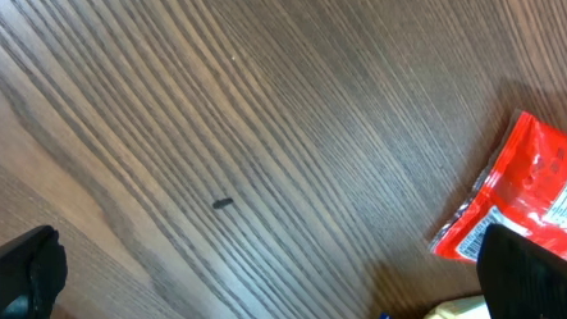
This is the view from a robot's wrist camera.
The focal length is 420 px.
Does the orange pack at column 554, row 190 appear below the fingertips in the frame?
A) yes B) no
B)
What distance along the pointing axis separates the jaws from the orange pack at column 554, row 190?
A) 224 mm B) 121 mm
B)
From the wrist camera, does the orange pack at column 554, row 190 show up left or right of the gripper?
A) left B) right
B)
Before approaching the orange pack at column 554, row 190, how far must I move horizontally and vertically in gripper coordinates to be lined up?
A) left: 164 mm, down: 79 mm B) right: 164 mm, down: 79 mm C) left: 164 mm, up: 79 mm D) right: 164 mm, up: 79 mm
B)
